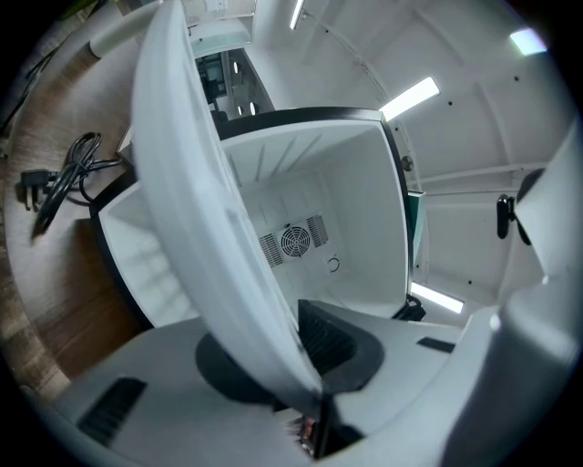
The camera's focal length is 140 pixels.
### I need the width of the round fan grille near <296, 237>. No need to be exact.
About 8 centimetres.

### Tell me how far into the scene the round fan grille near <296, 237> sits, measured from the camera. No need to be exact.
About 35 centimetres.

